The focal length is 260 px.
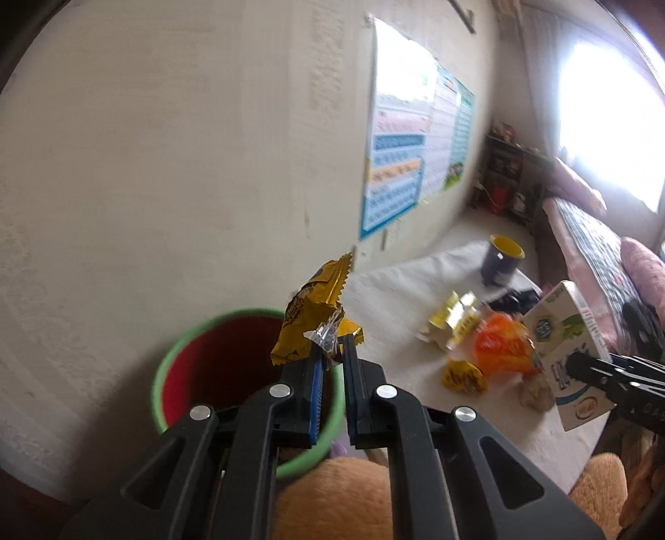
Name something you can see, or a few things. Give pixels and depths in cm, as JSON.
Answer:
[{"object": "yellow wrapper", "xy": [314, 320], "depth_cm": 12.5}, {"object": "green bin", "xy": [175, 362], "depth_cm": 29.0}]

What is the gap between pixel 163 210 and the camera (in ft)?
0.838

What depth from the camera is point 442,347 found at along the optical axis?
0.343 meters

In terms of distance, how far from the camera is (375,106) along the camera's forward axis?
1.545 feet

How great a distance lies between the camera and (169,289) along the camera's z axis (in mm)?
308

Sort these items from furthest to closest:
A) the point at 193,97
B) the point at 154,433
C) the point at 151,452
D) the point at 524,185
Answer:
the point at 524,185
the point at 154,433
the point at 193,97
the point at 151,452

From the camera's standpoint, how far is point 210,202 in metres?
0.306

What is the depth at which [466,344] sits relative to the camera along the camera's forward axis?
1.168 ft

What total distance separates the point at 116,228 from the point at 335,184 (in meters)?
0.406

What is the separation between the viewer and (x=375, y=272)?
1.599ft

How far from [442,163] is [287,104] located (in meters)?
0.929

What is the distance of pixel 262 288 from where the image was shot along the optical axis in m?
0.467

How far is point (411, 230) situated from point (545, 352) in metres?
0.897

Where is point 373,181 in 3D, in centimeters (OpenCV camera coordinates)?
(10.4, -24.9, 60.8)

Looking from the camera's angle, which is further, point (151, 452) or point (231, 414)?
point (231, 414)

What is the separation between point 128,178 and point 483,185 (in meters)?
2.501

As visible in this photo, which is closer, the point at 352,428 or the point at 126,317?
the point at 352,428

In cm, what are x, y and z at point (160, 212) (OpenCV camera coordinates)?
(-20.9, -8.2, 25.3)
